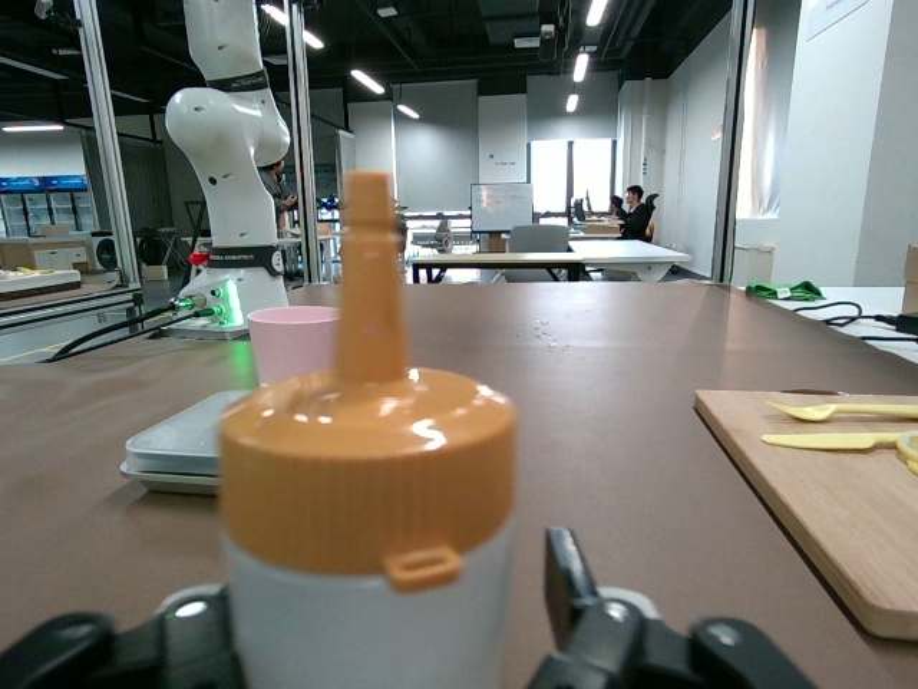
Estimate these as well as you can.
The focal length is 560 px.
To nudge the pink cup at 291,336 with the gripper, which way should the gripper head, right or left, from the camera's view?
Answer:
Left.
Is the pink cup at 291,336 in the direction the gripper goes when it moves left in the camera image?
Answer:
Yes.
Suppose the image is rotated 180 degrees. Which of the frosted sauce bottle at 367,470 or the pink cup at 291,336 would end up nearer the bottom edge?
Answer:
The pink cup.
